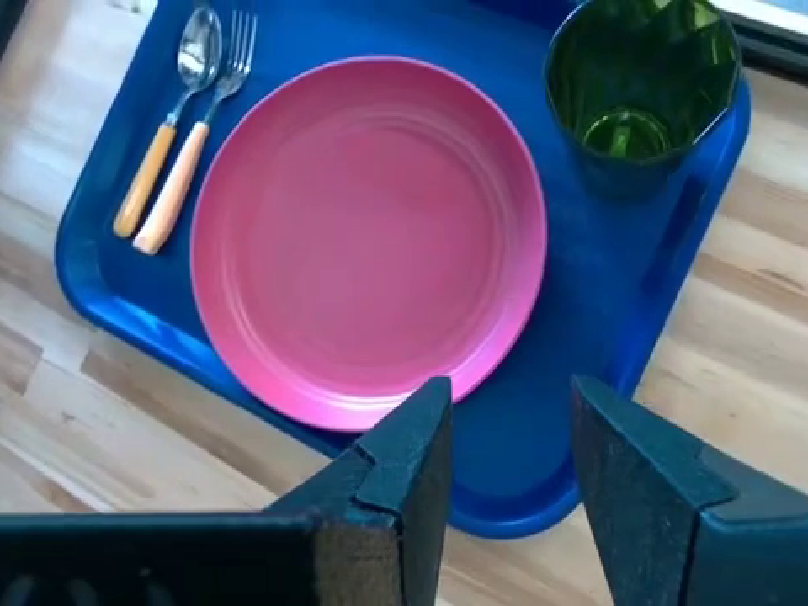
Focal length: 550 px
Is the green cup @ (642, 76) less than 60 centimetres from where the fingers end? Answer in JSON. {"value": true}
